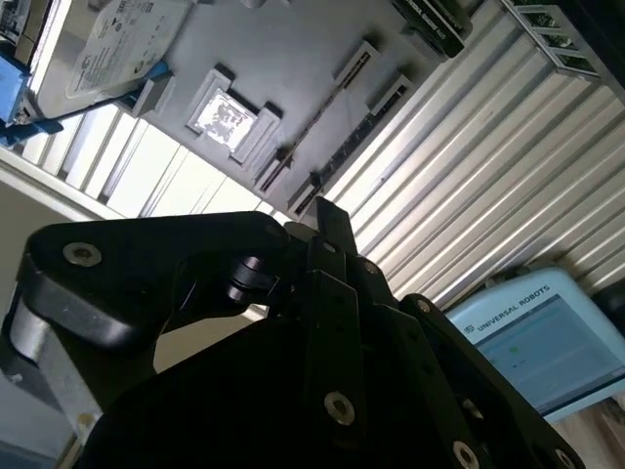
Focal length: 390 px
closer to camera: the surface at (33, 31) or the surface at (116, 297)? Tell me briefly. The nearer one is the surface at (116, 297).
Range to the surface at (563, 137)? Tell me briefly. I'd estimate 32.9 centimeters.
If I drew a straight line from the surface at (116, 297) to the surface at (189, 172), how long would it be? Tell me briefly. About 29.9 centimeters apart.
